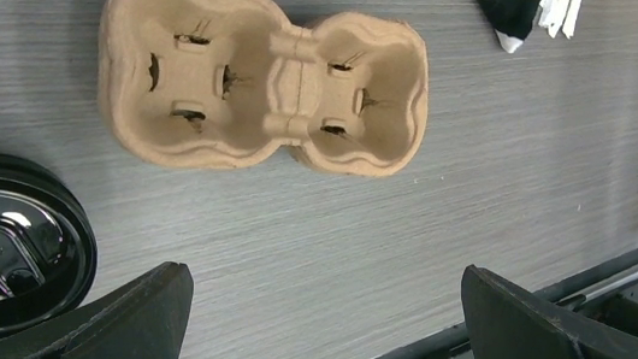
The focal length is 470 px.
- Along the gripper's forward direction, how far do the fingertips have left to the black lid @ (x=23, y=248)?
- about 6.1 centimeters
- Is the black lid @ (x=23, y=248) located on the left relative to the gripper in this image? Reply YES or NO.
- YES
